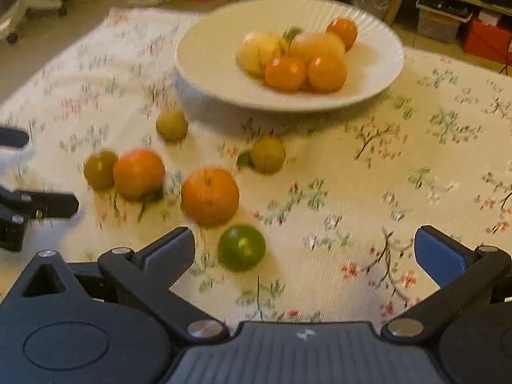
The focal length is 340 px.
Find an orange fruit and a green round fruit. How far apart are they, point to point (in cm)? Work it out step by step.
Orange fruit: at (209, 193), depth: about 20.1 cm
Green round fruit: at (242, 247), depth: about 18.4 cm
Gap in the image plane: about 3.6 cm
Depth gap = 20.1 - 18.4 = 1.7 cm
Distance = sqrt(gap in the image plane^2 + depth gap^2) = sqrt(3.6^2 + 1.7^2) = 4.0 cm
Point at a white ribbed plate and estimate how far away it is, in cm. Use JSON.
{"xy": [207, 49], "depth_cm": 31.3}
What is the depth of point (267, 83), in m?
0.290
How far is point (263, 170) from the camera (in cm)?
24.3
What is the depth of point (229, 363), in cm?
4.7
